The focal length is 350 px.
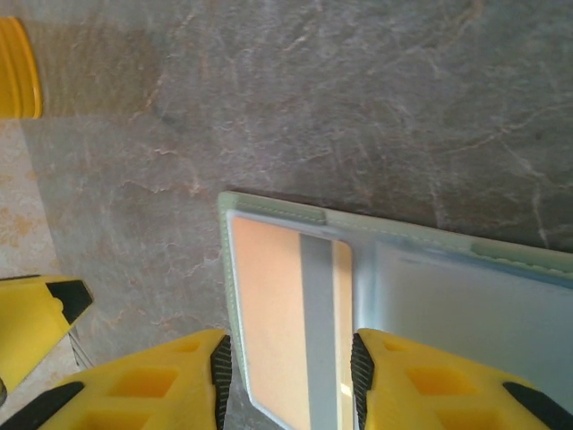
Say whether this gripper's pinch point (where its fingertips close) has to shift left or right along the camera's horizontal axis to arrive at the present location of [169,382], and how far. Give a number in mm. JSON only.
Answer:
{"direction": "left", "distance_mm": 24}

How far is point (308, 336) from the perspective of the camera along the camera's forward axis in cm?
12.1

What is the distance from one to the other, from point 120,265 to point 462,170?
0.903ft

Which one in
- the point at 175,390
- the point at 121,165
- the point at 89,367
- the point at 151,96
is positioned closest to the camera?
the point at 175,390

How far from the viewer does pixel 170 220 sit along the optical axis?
7.72 inches

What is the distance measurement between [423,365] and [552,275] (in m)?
0.03

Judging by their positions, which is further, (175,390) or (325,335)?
(325,335)

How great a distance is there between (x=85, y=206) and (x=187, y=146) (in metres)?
0.20

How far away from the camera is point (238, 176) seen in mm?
142

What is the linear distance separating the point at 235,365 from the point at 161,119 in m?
0.13

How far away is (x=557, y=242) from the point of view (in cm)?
7.1

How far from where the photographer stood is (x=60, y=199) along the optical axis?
1.232 ft

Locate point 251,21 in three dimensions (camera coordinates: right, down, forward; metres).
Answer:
(-0.013, -0.063, 0.115)

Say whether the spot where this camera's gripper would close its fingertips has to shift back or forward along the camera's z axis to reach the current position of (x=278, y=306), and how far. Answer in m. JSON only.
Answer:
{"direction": "forward", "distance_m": 0.035}

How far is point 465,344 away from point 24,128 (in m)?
0.51

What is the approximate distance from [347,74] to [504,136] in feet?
0.14

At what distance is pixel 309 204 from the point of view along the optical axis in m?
0.12

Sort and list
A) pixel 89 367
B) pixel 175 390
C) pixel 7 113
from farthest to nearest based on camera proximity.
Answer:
pixel 89 367 > pixel 7 113 > pixel 175 390

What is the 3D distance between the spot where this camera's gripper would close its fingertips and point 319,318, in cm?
2.4

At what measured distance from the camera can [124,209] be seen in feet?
0.80

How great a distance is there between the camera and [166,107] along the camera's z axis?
168mm

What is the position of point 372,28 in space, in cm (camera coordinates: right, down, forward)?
(2.1, -4.6, 8.7)

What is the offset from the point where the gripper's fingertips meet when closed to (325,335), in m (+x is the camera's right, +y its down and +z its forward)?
(0.011, 0.005, 0.022)

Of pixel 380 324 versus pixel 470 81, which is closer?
pixel 470 81

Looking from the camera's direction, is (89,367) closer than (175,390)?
No

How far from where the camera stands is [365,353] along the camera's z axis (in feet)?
0.26

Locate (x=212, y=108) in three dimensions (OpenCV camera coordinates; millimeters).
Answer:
(-32, -42, 142)
